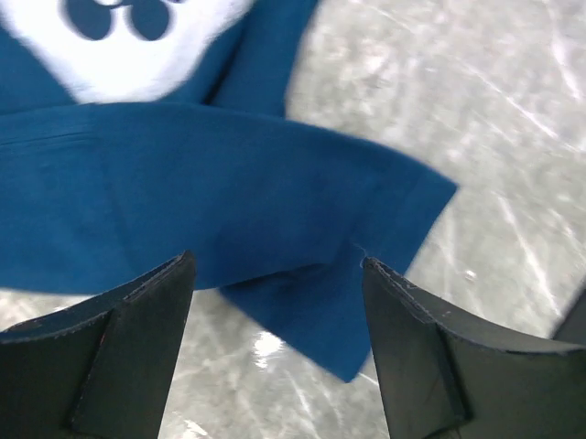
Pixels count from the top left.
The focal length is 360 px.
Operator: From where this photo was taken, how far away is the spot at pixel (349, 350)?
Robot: 21.0 centimetres
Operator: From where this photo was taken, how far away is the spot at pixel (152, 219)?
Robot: 18.5 centimetres
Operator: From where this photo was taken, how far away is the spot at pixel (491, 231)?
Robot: 23.6 centimetres
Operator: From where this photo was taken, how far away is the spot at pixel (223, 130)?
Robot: 18.1 centimetres
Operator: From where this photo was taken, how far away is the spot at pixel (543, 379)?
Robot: 4.6 centimetres
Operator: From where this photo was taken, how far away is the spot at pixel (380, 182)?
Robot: 21.2 centimetres
